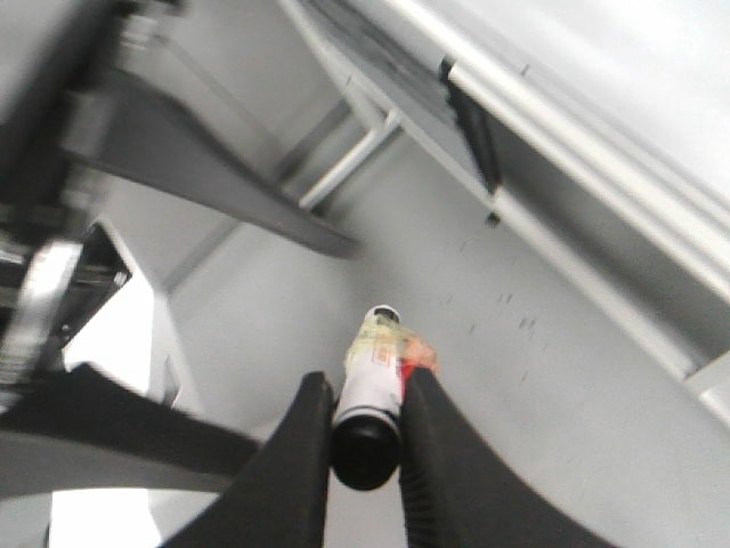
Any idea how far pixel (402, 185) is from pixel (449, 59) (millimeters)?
854 mm.

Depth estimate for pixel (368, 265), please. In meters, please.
1.292 m.

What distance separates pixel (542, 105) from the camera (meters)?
0.374 m.

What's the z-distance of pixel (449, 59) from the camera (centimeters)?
46.8 cm.

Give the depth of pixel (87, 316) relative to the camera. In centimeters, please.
50.6 cm.

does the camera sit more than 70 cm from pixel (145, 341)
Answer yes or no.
No.

